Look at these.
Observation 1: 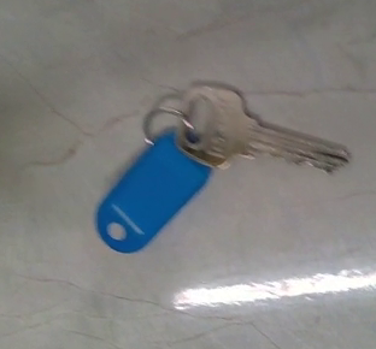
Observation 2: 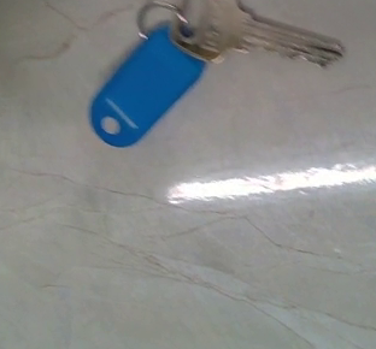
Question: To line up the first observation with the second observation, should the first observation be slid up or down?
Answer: up

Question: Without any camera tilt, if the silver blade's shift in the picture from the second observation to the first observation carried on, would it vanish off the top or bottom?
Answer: bottom

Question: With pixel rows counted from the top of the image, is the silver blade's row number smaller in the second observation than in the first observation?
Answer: yes

